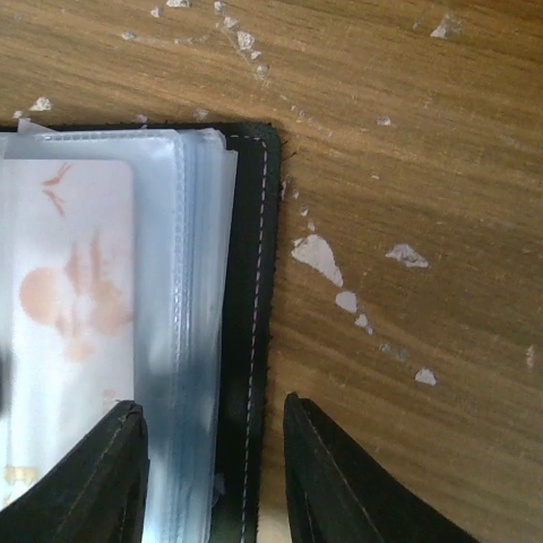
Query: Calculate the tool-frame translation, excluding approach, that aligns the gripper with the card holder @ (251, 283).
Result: 0.008 metres to the right / 0.025 metres up.
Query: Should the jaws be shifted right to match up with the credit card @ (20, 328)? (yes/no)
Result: No.
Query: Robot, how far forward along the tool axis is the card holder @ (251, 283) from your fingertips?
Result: About 0.018 metres.
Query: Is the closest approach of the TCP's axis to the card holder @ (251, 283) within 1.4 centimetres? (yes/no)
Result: No.
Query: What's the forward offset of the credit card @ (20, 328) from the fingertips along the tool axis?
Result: About 0.011 metres.
